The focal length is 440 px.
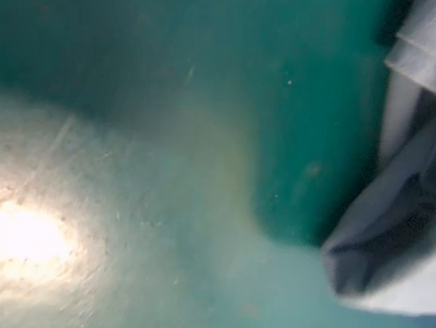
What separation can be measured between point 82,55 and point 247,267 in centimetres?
11.2

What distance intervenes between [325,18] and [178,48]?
0.06 meters

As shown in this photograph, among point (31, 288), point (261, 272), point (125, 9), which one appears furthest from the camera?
point (261, 272)

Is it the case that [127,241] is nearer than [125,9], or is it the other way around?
[125,9]

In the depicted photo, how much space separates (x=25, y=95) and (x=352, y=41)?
114mm

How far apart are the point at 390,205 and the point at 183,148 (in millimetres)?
103

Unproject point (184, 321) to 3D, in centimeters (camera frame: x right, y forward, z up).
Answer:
(-1.4, 17.2, -5.4)

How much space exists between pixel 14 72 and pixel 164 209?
0.214ft

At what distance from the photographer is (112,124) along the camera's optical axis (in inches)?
4.38

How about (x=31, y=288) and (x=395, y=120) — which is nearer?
(x=31, y=288)

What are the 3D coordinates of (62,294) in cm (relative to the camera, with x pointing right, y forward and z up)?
(-4.6, 12.7, -3.5)

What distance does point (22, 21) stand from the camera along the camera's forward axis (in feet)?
0.28

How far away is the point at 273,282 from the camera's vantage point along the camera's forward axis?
0.651 feet

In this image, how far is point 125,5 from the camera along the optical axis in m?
0.10

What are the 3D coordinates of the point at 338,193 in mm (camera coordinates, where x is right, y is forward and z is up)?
(47, 199, -10)

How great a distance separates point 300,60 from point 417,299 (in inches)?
4.04

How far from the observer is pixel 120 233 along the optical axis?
0.13 metres

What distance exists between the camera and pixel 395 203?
198mm

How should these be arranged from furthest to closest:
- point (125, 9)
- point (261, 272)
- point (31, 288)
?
point (261, 272), point (31, 288), point (125, 9)

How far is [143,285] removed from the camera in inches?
5.83

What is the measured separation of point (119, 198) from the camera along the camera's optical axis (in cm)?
12.4

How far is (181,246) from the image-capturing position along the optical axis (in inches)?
5.94

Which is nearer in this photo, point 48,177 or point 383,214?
point 48,177
